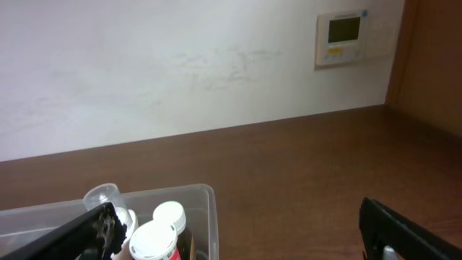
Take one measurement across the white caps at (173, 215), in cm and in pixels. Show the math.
True size ~ 3.3 cm
Endpoints: (157, 205), (185, 223)
Size in pixels = sqrt((185 - 157)**2 + (223 - 205)**2) = 33 px
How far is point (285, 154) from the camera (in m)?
0.509
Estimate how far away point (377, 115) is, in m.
0.633
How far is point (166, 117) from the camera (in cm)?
62.4
